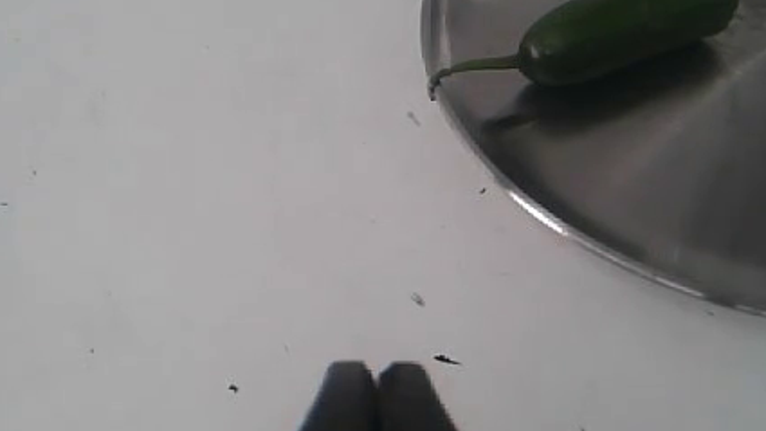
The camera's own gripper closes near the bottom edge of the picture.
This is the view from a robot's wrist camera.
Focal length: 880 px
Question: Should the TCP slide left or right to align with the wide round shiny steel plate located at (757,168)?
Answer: right

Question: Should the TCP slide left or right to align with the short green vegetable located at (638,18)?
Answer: right

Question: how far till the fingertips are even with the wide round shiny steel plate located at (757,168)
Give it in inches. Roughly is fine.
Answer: 6 inches

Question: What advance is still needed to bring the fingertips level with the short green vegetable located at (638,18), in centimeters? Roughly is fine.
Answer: 19 centimeters

